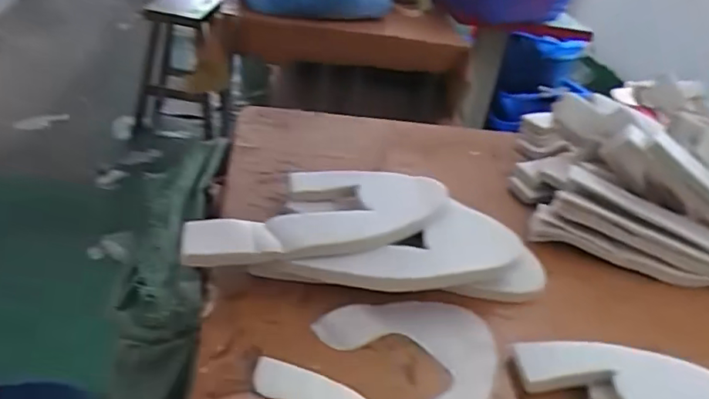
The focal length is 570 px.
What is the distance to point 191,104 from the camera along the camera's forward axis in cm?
211.4

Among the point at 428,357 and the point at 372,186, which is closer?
the point at 428,357

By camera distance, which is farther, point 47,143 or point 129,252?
point 47,143

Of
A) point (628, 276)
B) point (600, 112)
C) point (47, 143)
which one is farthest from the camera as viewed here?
point (47, 143)

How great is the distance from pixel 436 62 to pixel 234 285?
106.5cm

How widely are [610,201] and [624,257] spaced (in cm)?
8.0

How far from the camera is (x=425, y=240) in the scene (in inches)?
26.92

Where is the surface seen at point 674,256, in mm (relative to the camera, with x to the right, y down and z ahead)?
(437, 78, 748)

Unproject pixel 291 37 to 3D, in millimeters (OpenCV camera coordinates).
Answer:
(-161, -416, 1466)

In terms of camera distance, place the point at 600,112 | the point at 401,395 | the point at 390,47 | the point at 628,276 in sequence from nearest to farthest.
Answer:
the point at 401,395
the point at 628,276
the point at 600,112
the point at 390,47

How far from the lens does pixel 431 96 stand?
65.80 inches

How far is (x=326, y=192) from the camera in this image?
780 mm

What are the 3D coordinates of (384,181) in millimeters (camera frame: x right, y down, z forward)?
(42, -25, 780)

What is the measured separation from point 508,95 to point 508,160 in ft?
5.102

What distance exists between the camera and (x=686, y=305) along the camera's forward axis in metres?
0.729

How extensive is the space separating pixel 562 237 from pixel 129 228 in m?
1.354

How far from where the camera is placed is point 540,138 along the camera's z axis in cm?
104.5

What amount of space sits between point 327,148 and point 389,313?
1.232 ft

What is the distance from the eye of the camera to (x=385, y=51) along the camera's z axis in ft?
4.963

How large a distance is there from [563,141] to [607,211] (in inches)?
11.18

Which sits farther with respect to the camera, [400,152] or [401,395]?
[400,152]

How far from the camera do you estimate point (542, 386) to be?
0.583 metres

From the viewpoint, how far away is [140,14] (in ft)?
8.714
